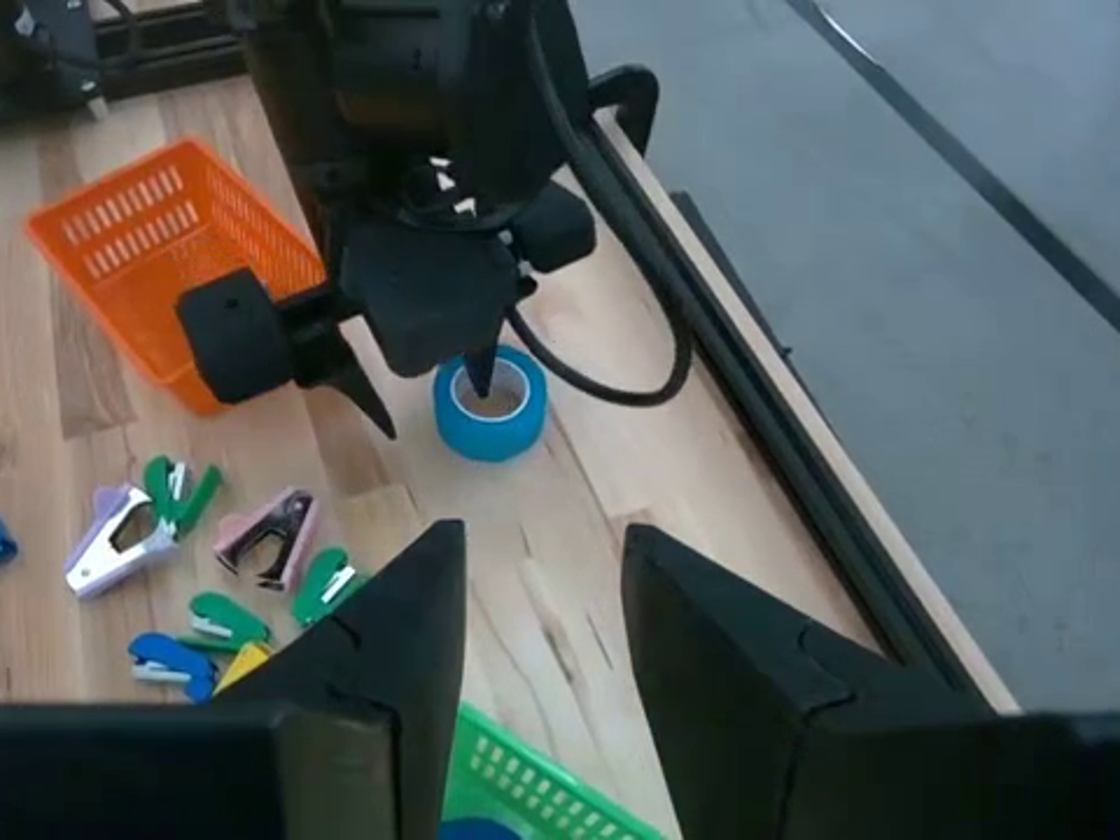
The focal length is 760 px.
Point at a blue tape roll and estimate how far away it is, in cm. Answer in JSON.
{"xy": [486, 439], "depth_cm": 39.5}
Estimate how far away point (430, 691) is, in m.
0.074
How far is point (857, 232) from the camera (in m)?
1.718
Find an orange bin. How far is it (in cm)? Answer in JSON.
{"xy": [171, 222], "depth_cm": 47.7}
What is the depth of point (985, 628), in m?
1.240
